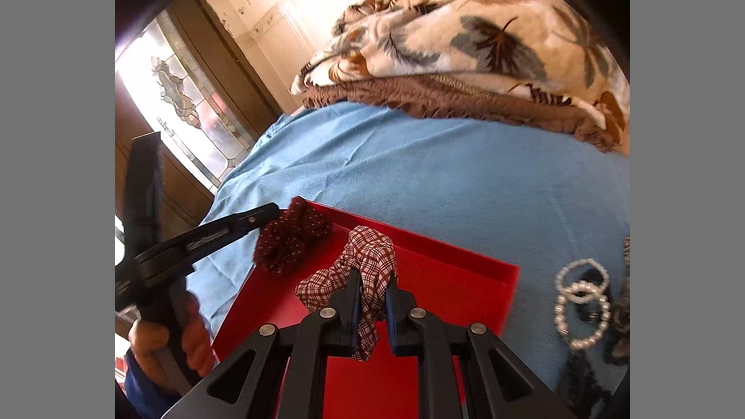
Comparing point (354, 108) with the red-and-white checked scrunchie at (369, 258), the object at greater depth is point (354, 108).
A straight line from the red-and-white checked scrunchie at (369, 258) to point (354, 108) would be 37.4 cm long.
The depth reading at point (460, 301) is 14.1 cm.
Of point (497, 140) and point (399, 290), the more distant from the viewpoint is point (497, 140).
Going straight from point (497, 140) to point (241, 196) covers 49.3 cm.
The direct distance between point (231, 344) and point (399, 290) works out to 23.7 cm.
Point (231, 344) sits 17.1 cm from the camera.
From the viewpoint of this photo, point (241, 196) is 36.4 cm away.
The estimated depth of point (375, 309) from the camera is 10.6 cm.
